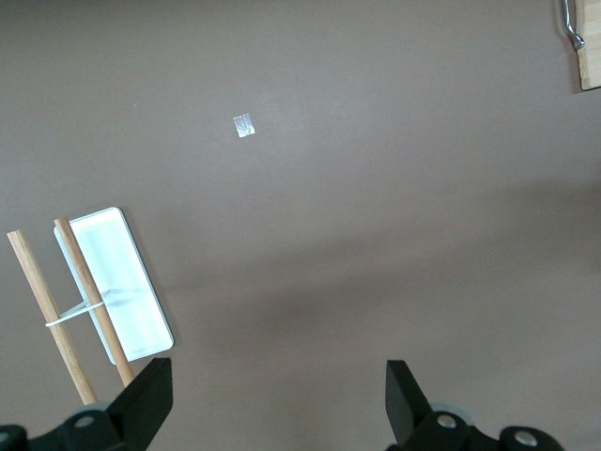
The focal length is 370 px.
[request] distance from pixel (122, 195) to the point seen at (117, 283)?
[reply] 137 mm
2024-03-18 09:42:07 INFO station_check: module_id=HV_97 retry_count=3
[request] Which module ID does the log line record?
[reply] HV_97
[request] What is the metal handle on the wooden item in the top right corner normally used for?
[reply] Gripping or lifting it
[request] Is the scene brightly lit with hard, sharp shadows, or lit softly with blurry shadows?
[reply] Softly lit with blurry shadows
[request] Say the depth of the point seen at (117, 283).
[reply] 567 mm
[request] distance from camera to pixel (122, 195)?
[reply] 551 mm
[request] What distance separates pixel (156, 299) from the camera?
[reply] 575 mm
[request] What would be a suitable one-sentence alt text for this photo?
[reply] Two black gripper fingers reach over a plain grey-brown surface with a few objects near its edges.
